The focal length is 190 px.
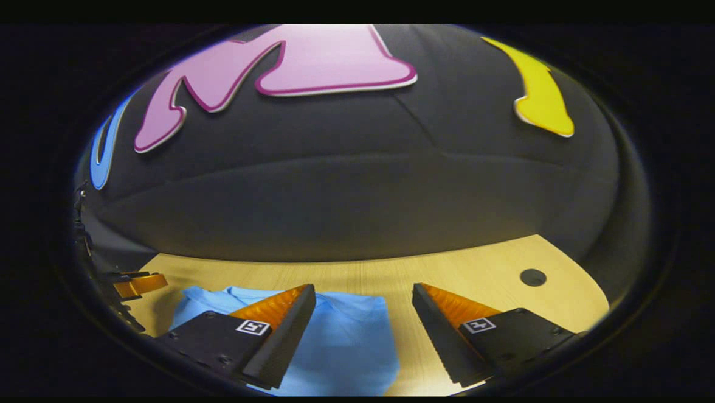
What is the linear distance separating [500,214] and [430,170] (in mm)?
187

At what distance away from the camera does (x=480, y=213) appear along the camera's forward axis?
252 millimetres

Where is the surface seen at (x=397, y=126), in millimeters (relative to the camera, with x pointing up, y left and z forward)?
(90, -41, 173)

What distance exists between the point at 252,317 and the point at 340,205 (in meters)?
0.19

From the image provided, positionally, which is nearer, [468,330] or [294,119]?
[468,330]

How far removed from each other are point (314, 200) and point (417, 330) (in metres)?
0.23

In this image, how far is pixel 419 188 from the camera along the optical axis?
0.22 meters

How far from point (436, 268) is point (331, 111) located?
0.30 metres

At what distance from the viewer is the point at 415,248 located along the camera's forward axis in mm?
301

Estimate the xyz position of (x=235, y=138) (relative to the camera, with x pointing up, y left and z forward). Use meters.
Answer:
(0.092, 0.146, 0.168)

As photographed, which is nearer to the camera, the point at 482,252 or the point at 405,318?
the point at 405,318

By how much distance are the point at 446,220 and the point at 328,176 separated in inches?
7.48

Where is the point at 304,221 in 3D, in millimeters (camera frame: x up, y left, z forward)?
(-32, 77, 257)

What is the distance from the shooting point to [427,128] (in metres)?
0.17

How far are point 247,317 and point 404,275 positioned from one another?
253 millimetres

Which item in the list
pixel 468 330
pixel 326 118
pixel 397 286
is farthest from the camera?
pixel 397 286

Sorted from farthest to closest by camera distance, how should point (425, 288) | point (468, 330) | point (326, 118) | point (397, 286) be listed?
point (397, 286), point (326, 118), point (425, 288), point (468, 330)

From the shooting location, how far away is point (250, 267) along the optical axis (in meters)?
0.31

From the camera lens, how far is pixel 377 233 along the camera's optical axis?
0.28 m

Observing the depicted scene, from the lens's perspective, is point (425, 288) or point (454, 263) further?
point (454, 263)

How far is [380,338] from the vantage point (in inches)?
6.32

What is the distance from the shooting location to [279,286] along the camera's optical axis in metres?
0.27

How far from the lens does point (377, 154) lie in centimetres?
19.6
